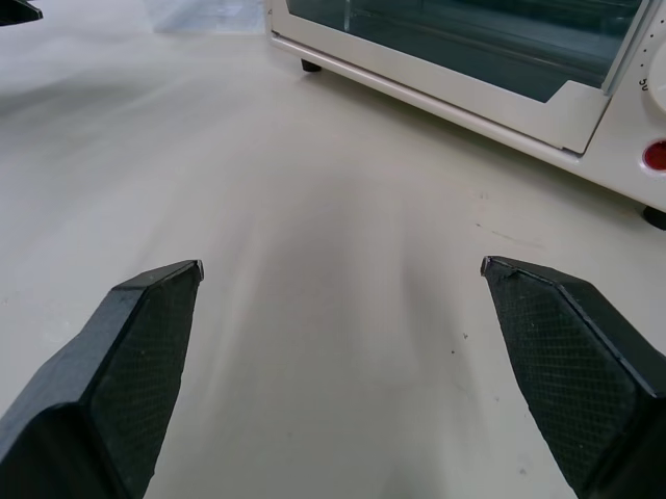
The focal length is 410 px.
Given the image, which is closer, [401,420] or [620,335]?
[620,335]

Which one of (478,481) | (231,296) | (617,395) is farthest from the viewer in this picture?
(231,296)

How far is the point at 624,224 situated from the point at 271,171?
0.184 m

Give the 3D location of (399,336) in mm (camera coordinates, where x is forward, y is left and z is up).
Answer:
(151, -26, -32)

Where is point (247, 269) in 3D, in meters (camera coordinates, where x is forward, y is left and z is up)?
(0.180, 0.035, -0.009)

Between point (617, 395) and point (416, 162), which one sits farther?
point (416, 162)

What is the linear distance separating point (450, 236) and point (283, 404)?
4.35 inches

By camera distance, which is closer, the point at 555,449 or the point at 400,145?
the point at 555,449

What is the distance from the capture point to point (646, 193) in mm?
183

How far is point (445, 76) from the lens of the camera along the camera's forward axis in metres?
0.234

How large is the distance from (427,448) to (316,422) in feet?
0.111

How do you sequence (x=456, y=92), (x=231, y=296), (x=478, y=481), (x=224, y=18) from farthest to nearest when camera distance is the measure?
(x=224, y=18), (x=456, y=92), (x=231, y=296), (x=478, y=481)

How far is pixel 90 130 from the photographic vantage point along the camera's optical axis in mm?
270

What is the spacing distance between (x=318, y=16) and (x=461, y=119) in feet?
0.460

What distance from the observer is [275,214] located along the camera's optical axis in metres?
0.207

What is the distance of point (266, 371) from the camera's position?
0.467 feet

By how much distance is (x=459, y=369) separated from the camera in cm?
14.0

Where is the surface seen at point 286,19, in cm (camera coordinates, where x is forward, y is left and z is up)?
(30.6, 3.1, 17.3)

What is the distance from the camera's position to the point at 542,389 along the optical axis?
7.7 centimetres

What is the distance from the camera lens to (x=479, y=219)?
0.203 m

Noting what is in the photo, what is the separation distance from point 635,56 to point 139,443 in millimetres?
217

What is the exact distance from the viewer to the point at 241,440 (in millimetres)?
122

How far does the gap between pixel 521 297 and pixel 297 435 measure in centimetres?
7.8
